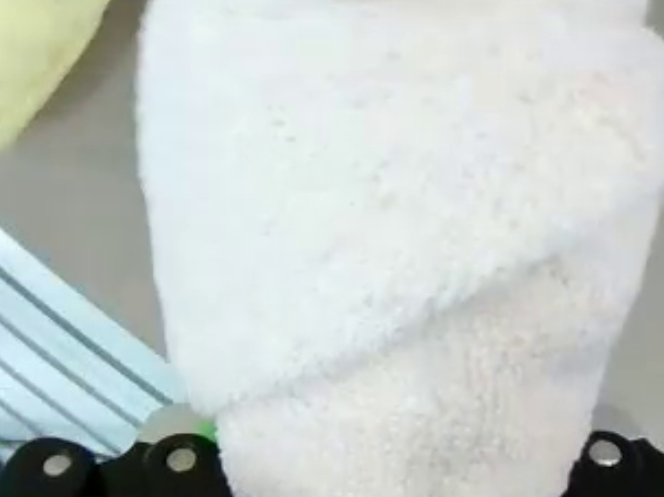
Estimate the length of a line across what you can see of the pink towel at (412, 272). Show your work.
Physical span ≈ 6.3 cm
Edges: (154, 272), (643, 272)
Apparent span = 643 − 154 = 489 px
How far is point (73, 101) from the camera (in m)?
0.284
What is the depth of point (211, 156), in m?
0.091
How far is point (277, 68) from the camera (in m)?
0.089
